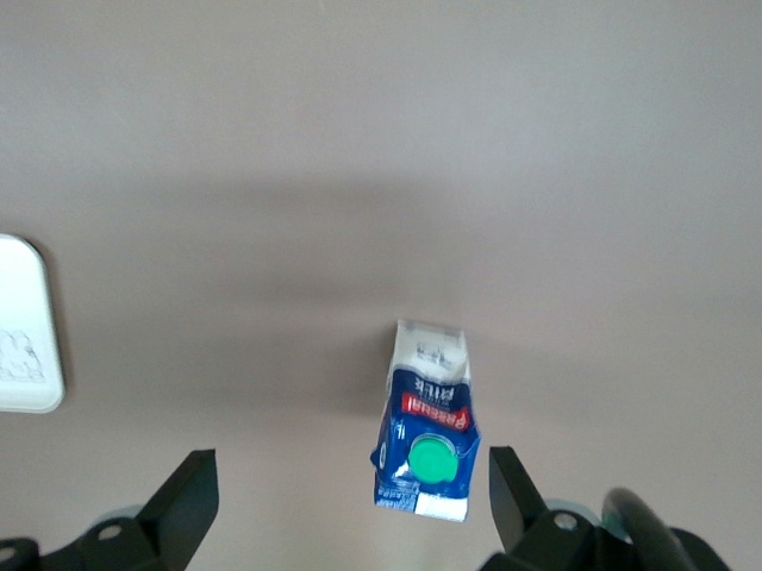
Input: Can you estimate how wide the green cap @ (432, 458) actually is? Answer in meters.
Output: 0.036m
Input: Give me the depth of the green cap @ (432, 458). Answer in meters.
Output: 0.342m
